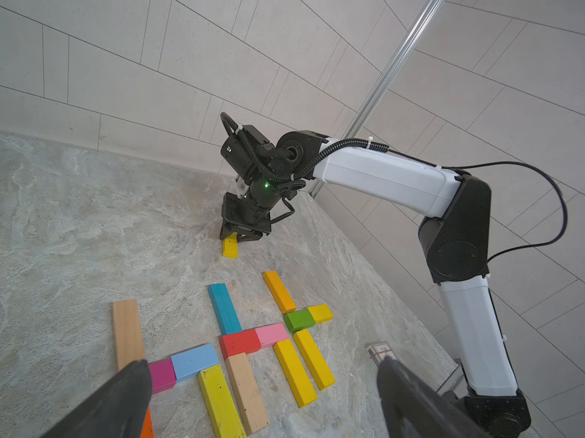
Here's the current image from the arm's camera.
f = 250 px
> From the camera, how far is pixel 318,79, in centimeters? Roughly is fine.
Pixel 318,79 appears at a camera distance of 77 cm.
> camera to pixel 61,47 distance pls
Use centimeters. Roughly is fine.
From the lens, pixel 61,47 is about 41 cm away.
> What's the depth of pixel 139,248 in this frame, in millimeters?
Pixel 139,248 is at a depth of 382 mm.
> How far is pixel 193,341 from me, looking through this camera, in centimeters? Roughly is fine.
The estimated depth of pixel 193,341 from the camera is 33 cm.
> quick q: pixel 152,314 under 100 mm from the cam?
no
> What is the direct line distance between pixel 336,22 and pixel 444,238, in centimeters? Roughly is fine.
The straight-line distance between pixel 336,22 and pixel 444,238 is 63 cm.
